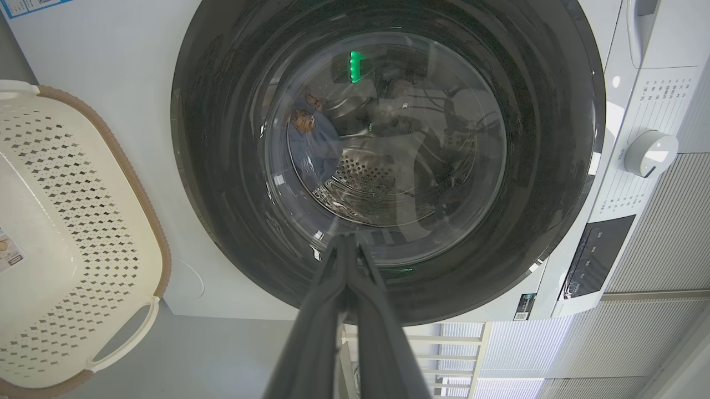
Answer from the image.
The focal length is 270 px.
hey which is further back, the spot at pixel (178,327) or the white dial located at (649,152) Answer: the spot at pixel (178,327)
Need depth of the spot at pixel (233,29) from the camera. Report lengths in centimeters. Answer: approx. 24.1 centimeters
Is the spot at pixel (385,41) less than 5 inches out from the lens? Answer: no
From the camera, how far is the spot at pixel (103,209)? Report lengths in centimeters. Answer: approx. 35.7 centimeters
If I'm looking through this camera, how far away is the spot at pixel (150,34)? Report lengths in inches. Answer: approx. 10.9 inches
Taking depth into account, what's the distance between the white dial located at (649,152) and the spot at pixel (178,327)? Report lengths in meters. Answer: approx. 0.802 meters
